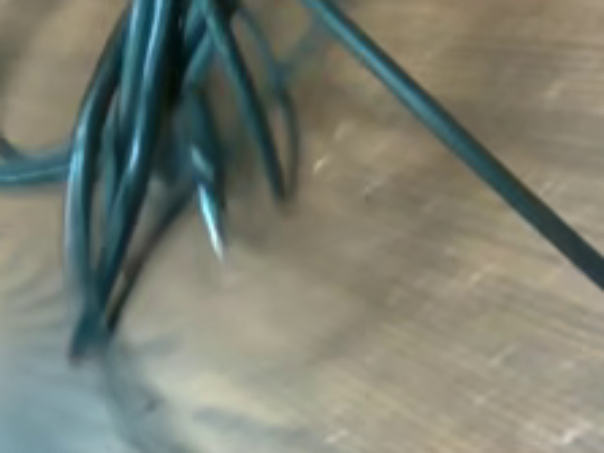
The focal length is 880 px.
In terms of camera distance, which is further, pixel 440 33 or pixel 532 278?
pixel 440 33

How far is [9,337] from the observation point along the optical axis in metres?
0.399

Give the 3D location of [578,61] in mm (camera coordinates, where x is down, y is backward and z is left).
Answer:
(-34, -187, -55)

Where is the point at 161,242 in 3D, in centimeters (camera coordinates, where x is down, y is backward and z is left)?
(0.6, -30.3, 4.9)

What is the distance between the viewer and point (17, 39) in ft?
1.409

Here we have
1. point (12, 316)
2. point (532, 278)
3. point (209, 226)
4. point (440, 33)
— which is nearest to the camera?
point (532, 278)

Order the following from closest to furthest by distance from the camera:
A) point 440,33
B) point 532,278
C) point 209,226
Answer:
point 532,278, point 440,33, point 209,226

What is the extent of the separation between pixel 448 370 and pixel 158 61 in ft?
0.346

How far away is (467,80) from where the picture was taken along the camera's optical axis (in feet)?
0.684

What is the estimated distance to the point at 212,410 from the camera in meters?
0.271

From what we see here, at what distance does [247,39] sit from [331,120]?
51 mm

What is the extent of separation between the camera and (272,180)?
256mm

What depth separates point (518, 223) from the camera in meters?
0.195

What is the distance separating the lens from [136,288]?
0.314 meters

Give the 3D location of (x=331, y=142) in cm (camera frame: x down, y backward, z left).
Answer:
(-2.3, -24.1, -0.7)

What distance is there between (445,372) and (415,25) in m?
0.084

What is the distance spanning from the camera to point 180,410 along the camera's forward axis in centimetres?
28.4

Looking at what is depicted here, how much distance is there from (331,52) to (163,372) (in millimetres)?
121

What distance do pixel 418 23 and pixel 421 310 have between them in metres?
0.070

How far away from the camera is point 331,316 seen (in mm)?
235

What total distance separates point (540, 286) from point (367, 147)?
6.2 centimetres
